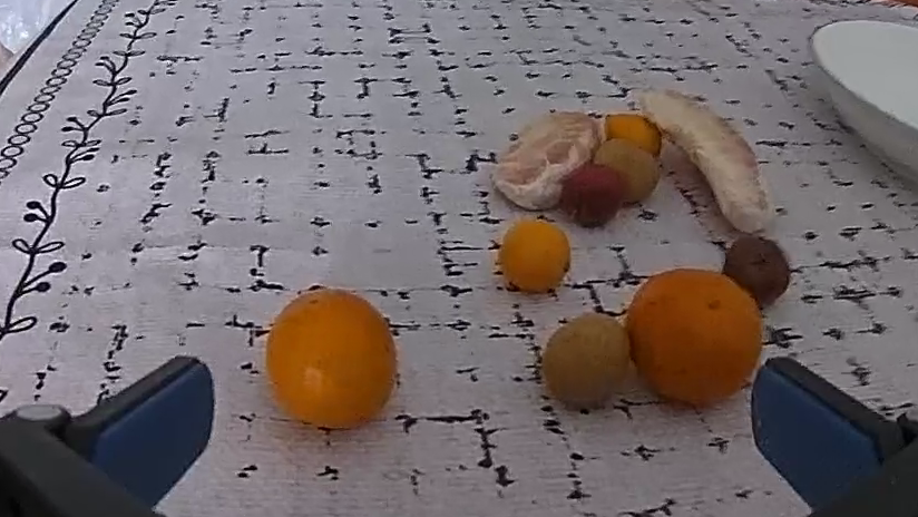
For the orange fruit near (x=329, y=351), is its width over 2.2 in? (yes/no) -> No.
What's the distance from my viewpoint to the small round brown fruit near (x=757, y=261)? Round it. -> Depth: 11 in.
